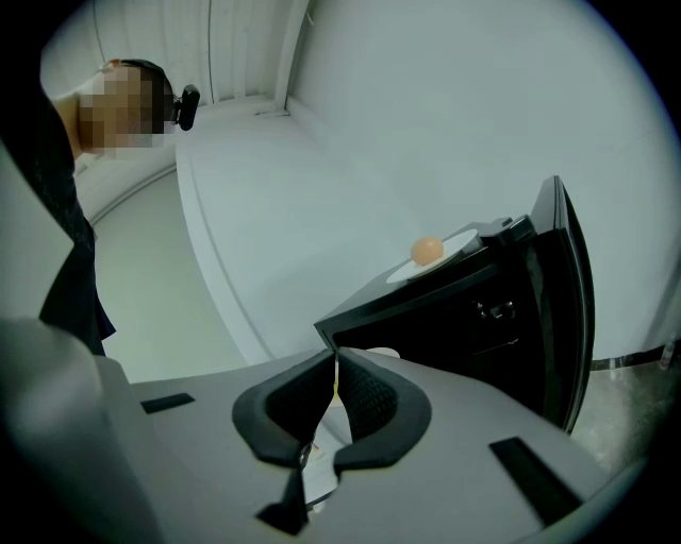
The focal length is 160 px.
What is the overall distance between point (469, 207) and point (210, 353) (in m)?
1.433

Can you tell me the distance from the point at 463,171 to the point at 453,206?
6.45 inches

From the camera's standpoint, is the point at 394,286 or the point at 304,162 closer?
the point at 394,286

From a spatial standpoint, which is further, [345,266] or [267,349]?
[345,266]

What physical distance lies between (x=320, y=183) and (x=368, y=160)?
1.085 feet

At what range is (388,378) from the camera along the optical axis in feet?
0.214

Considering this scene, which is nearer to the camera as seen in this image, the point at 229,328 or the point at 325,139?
the point at 229,328

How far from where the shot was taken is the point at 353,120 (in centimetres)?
76.5

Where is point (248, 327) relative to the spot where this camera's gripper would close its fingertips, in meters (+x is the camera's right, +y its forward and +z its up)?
(-0.398, 0.517, -0.201)

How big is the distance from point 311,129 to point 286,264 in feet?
3.689

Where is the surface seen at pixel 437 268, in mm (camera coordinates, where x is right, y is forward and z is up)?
(123, 187, 2)

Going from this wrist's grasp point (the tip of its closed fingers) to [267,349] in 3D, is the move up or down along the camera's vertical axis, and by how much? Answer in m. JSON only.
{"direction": "down", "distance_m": 0.299}

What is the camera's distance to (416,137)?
582 mm

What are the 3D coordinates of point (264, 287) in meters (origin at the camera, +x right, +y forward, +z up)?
(-0.358, 0.704, -0.082)

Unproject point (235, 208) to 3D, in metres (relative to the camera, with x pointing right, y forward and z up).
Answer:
(-0.571, 0.749, 0.331)

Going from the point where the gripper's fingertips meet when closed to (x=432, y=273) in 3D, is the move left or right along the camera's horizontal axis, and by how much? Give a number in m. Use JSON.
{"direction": "right", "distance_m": 0.123}

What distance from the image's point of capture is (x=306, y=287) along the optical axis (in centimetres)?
76.9

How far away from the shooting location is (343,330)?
12.28 inches

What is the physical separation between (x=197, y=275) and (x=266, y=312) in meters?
0.486

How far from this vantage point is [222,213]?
0.720m

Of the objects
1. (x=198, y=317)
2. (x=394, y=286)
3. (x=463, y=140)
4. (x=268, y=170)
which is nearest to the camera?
(x=394, y=286)

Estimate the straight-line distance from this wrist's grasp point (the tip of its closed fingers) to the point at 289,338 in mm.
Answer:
671

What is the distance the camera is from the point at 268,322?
2.199 feet

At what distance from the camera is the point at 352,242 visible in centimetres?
91.6

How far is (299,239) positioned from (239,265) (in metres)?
0.323

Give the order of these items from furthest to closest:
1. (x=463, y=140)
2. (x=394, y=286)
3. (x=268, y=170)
1. (x=268, y=170)
2. (x=463, y=140)
3. (x=394, y=286)

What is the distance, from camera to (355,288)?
848 mm
